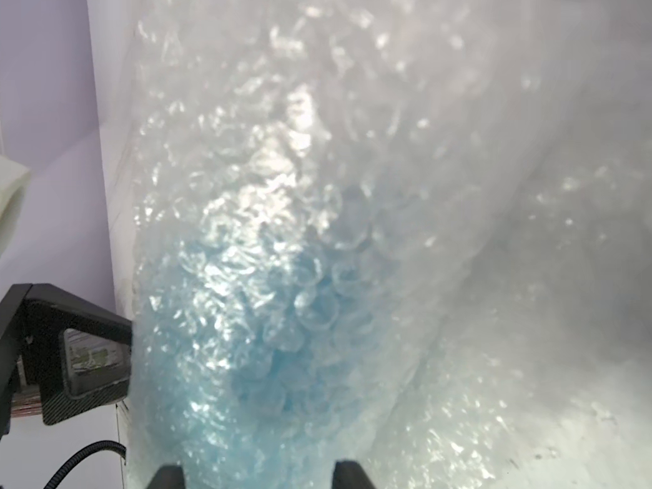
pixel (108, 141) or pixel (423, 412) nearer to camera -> Pixel (423, 412)
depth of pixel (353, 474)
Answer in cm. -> 8.9cm
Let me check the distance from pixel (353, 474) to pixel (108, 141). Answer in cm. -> 52.5cm
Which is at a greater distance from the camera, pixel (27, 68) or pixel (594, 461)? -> Pixel (27, 68)
